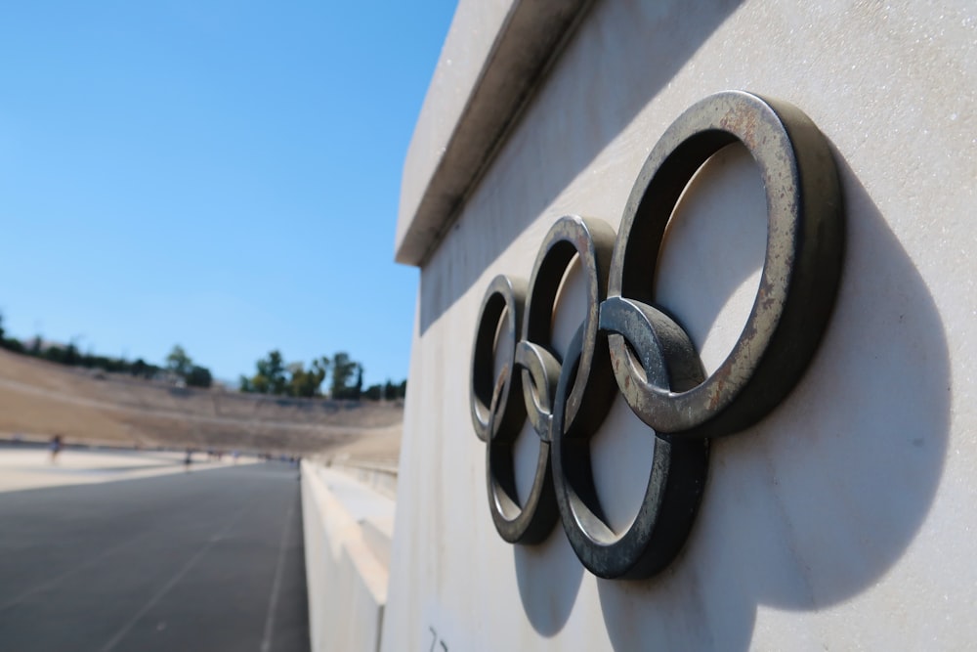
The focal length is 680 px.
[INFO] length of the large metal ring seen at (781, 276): 9 inches
